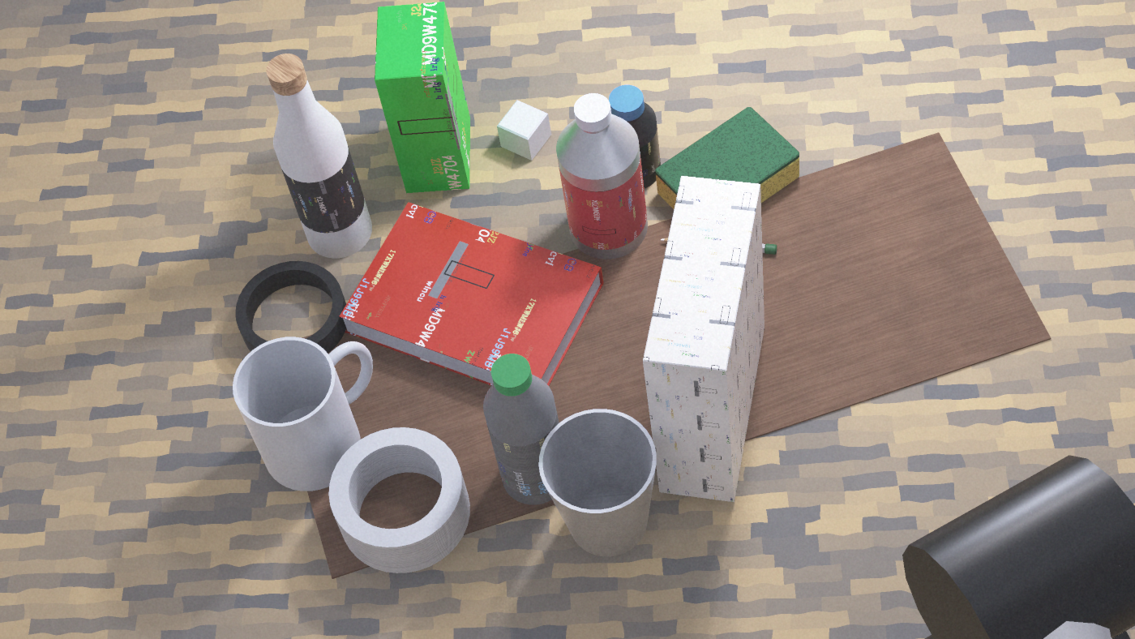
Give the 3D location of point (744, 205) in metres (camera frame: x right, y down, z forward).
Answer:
(0.135, -0.087, 1.535)

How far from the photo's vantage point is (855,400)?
1.676 meters

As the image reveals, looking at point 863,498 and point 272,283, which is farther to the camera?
point 272,283

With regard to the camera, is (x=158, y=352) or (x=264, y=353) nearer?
(x=264, y=353)

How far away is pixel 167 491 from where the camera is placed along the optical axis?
1.696 metres

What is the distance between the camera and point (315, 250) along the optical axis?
1808 mm

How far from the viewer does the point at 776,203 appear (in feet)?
5.870

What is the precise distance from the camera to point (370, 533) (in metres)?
1.599

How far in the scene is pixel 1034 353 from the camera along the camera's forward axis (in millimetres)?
1686

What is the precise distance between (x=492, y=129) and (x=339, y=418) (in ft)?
1.206

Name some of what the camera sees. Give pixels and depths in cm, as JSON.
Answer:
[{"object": "box", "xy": [423, 96], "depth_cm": 171.9}]

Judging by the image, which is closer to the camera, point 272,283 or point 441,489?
point 441,489

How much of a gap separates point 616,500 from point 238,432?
0.333 metres

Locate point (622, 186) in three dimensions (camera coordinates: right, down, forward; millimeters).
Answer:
(46, -112, 1692)

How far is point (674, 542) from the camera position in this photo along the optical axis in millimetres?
1625

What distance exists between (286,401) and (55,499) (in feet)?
0.693

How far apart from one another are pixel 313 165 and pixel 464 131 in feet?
0.592

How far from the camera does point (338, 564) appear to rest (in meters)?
1.641
